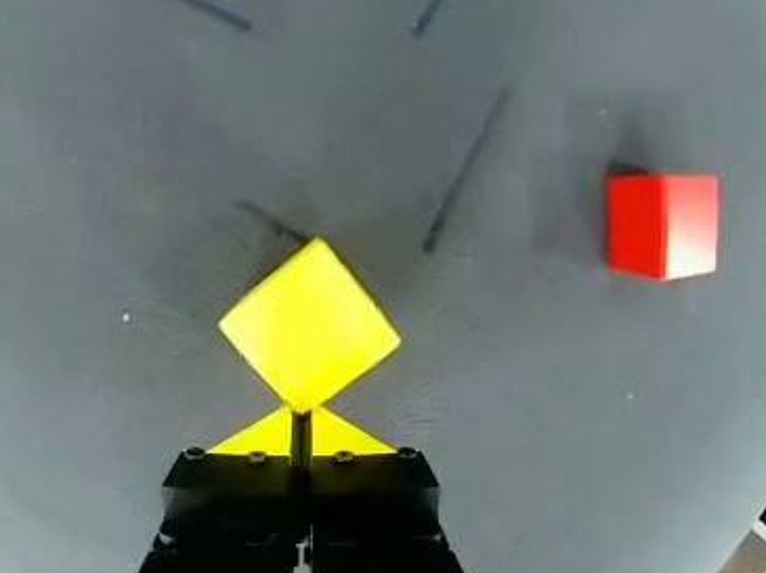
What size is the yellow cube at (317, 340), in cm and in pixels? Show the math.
Physical size ≈ 3.1 cm
Edge pixels: (266, 277), (351, 381)
Size in the image = √((351 − 266)² + (381 − 277)²) = 134 px
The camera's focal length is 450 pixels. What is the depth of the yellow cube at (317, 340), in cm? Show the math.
Depth = focal length × physical size ÷ size in the image = 450 × 3.1 ÷ 134 = 10.4 cm
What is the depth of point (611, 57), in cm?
11.8
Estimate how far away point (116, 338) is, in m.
0.128
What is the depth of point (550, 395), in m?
0.131
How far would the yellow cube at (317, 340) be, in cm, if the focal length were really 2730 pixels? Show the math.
Depth = focal length × physical size ÷ size in the image = 2730 × 3.1 ÷ 134 = 63.2 cm
